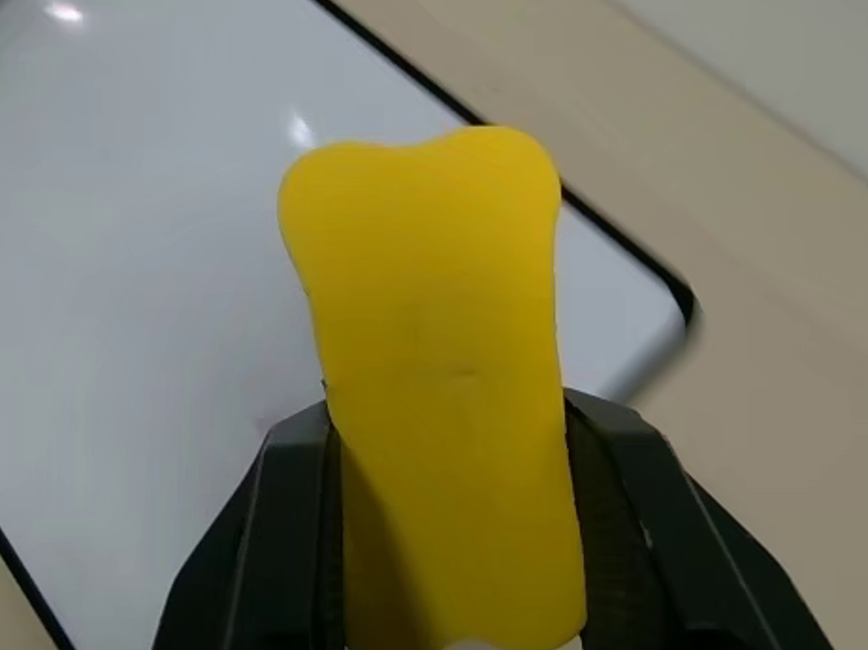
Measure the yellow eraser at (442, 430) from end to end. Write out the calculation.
True size ≈ 5.9 cm
Edge pixels: (413, 145), (465, 640)
Size in pixels = √((465 − 413)² + (640 − 145)²) = 498 px
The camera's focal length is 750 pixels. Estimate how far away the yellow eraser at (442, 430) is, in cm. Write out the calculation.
Distance from the camera = focal length × true size / size in pixels = 750 × 5.9 / 498 = 8.9 cm
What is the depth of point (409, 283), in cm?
8.8
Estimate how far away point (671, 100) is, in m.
0.268
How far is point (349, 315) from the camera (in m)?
0.088
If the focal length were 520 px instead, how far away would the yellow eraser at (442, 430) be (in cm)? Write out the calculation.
Distance from the camera = focal length × true size / size in pixels = 520 × 5.9 / 498 = 6.2 cm
